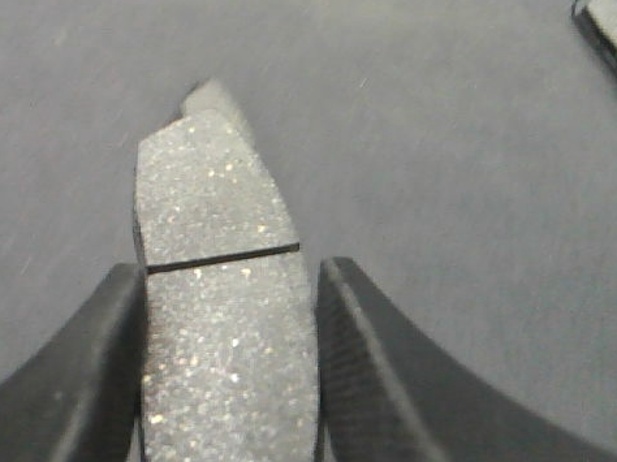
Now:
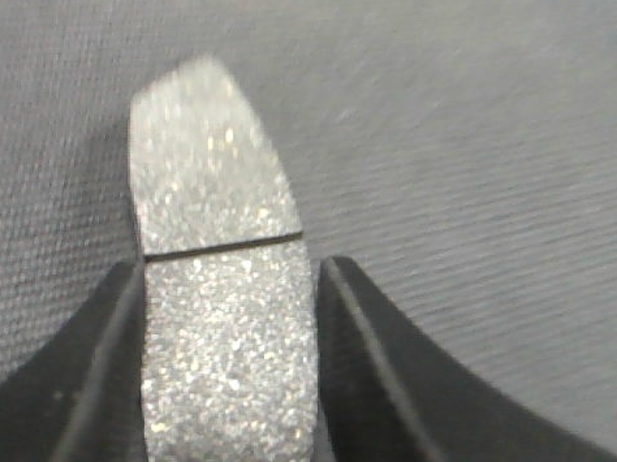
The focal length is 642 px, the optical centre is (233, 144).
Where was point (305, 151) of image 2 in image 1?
[415, 69]
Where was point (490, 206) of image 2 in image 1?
[506, 86]
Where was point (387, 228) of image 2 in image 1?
[457, 95]
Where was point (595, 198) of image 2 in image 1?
[563, 82]
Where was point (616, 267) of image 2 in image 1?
[579, 109]
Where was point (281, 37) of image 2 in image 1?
[396, 28]
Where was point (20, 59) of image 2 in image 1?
[295, 43]
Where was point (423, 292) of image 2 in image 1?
[478, 117]
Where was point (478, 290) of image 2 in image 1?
[505, 117]
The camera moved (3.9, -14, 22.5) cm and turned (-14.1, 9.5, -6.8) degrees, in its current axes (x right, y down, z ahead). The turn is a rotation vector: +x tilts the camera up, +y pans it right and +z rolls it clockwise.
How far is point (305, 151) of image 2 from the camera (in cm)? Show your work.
Match in image 1: (415, 69)
Lens distortion: small
Corrected for the turn = (415, 69) rotated by (14.1, -9.5, 6.8) degrees = (328, -77)
Shift in y = -77 − 151 = -228 px
Pixels from centre = -77 − 144 = -221 px
Depth = (focal length × move down − pixels from centre × move ahead) ÷ shift = (642 × (-14) − (-221) × 22.5) ÷ (-228) = (-8988 − (-4972.5)) ÷ (-228) = -4015.5 ÷ (-228) = 17.6 cm
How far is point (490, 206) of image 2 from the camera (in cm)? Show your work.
Match in image 1: (506, 86)
Lens distortion: small
Corrected for the turn = (506, 86) rotated by (14.1, -9.5, 6.8) degrees = (411, -45)
Shift in y = -45 − 206 = -251 px
Pixels from centre = -45 − 144 = -189 px
Depth = (focal length × move down − pixels from centre × move ahead) ÷ shift = (642 × (-14) − (-189) × 22.5) ÷ (-251) = (-8988 − (-4252.5)) ÷ (-251) = -4735.5 ÷ (-251) = 18.9 cm
